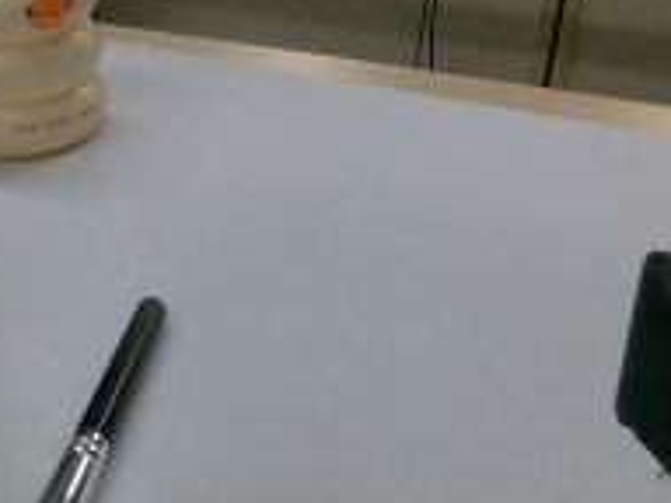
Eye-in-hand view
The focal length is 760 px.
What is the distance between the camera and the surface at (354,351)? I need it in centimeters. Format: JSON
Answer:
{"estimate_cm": 27.8}
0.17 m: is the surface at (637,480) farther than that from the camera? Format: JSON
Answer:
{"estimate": true}
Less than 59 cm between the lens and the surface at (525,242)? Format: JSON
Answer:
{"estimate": true}
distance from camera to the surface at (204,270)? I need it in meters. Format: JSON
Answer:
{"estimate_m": 0.316}
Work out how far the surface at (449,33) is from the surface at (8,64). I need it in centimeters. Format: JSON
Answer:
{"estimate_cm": 131.2}
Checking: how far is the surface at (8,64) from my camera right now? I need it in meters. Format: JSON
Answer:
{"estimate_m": 0.361}
